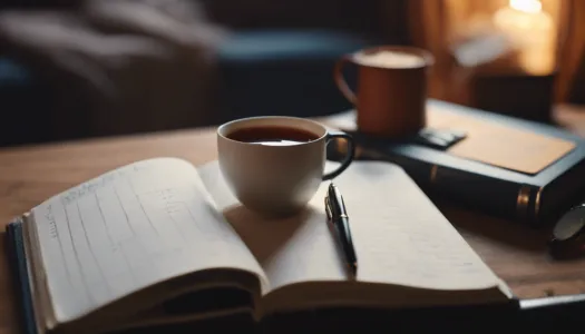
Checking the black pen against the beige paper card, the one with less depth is the black pen.
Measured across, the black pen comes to 12 mm.
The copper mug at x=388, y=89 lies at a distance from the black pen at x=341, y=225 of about 261 mm.
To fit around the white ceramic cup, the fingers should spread 81 mm.
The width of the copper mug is 84 mm.
